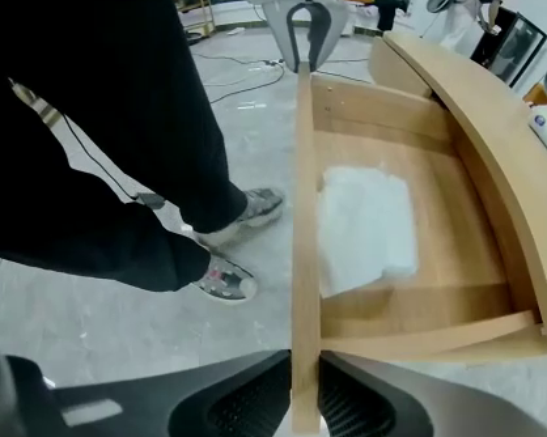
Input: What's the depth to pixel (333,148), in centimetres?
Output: 24.6
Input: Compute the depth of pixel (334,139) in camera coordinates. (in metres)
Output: 0.254
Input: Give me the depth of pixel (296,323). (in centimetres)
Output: 10.1
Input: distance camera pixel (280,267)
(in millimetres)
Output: 555
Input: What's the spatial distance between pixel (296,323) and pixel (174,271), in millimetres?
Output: 398
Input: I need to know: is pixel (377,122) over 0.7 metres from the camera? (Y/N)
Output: N
